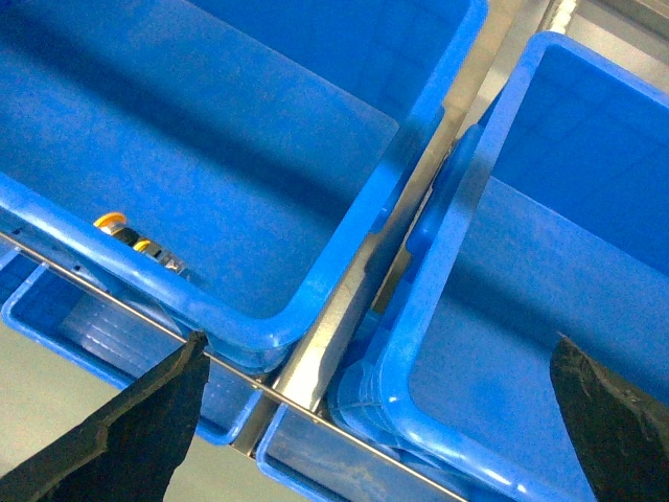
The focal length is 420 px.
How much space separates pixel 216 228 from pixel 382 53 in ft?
0.739

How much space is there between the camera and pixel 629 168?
1.253ft

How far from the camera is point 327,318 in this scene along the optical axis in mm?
340

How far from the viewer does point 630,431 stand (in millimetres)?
75

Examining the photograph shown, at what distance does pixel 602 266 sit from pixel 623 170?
120 mm

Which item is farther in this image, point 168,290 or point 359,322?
point 359,322

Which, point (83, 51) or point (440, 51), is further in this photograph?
point (83, 51)

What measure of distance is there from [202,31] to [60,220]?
344 millimetres

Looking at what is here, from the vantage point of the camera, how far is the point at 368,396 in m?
0.211

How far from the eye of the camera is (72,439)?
0.220 feet

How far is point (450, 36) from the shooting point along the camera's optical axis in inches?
13.53

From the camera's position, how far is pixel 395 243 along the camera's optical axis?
1.248 feet

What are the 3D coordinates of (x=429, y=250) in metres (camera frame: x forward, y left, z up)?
(0.230, -0.048, 0.006)

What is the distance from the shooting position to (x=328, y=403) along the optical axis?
31.7 centimetres

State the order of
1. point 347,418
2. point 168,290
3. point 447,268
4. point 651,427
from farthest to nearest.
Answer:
point 347,418, point 447,268, point 168,290, point 651,427

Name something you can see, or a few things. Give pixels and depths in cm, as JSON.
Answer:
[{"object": "deep blue crate", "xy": [314, 299], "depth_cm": 19.8}, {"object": "yellow button", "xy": [113, 220], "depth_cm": 34.5}]

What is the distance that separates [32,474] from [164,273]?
138 mm

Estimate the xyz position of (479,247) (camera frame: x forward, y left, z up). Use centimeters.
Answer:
(43.6, -14.4, 1.5)
